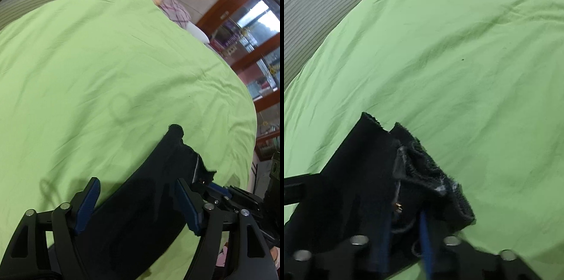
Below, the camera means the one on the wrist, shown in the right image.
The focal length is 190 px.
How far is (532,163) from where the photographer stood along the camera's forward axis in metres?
0.120

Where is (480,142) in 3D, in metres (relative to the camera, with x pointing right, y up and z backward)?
(0.046, -0.001, -0.147)

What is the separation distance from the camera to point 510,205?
0.370ft

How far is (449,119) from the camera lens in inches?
6.57

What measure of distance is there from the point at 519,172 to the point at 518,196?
18mm

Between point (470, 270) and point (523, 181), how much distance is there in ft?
0.263

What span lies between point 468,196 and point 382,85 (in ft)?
0.554

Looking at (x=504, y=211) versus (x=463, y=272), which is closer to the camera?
(x=463, y=272)

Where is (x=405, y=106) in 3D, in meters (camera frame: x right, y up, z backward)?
(-0.019, 0.036, -0.196)

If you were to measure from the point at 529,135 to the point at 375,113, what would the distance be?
0.533 feet

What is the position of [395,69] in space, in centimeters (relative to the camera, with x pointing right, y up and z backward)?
(-3.5, 9.0, -22.5)

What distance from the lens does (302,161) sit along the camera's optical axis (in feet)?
0.752

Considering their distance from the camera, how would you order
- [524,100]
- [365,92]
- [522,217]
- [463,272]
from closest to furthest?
[463,272]
[522,217]
[524,100]
[365,92]

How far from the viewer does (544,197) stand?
105 millimetres

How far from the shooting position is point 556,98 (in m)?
0.131

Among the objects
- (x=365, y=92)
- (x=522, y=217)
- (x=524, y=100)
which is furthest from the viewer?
(x=365, y=92)

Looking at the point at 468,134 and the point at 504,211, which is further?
the point at 468,134

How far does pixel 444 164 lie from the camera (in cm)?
15.0

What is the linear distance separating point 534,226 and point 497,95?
0.111 metres

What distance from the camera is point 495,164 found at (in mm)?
133

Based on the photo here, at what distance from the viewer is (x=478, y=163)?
0.139 metres

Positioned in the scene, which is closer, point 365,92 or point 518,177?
point 518,177

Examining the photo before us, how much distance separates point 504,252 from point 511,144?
8.6 cm
